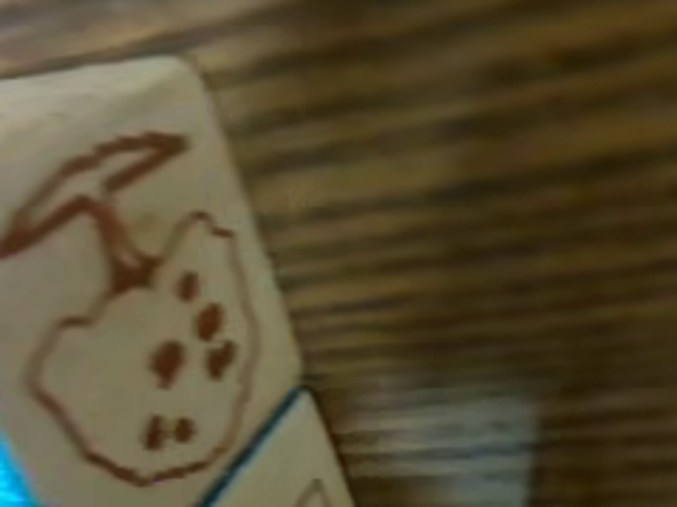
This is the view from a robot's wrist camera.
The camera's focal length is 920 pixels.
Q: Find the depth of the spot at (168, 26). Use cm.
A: I'd estimate 7.7cm.
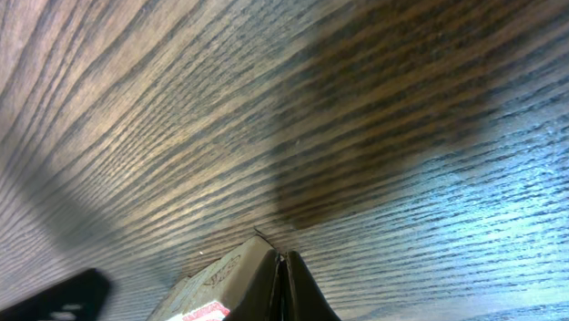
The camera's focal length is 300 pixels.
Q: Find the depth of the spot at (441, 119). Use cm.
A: I'd estimate 7.1cm.
